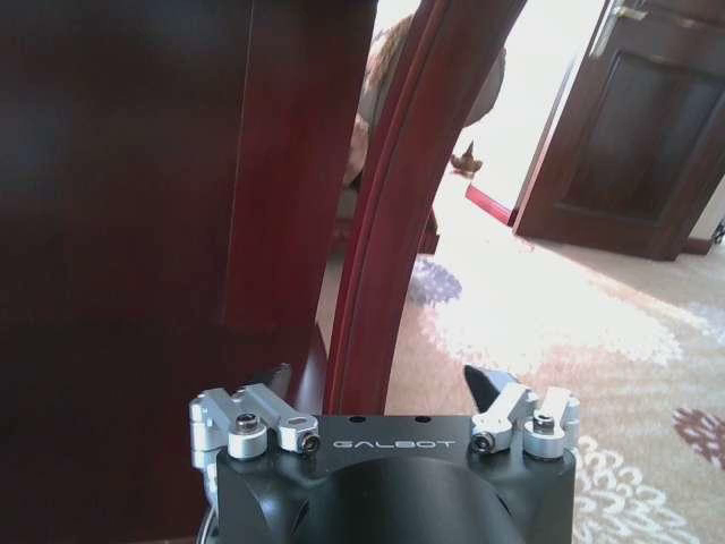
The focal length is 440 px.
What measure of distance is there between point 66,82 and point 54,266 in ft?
0.871

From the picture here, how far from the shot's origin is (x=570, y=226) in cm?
202.7

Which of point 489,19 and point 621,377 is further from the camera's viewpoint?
point 621,377

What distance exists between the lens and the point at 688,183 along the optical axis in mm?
1988

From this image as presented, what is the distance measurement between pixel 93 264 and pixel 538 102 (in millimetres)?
1925

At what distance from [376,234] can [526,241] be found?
1731 mm

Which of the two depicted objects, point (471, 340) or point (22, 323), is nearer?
point (22, 323)

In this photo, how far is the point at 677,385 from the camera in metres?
1.160

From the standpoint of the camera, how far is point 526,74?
2079 millimetres

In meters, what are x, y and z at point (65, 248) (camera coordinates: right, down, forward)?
(-0.434, -0.037, 0.652)

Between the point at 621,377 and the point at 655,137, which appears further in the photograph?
the point at 655,137

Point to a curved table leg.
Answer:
(397,204)

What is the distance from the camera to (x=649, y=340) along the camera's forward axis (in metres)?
1.372

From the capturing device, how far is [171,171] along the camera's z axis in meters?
0.683

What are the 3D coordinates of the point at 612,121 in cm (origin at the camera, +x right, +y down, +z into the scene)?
(105.8, -63.3, 183.0)

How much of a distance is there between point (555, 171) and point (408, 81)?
1774 mm

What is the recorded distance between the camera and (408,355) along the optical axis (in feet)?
3.344

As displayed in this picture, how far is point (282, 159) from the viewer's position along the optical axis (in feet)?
2.381
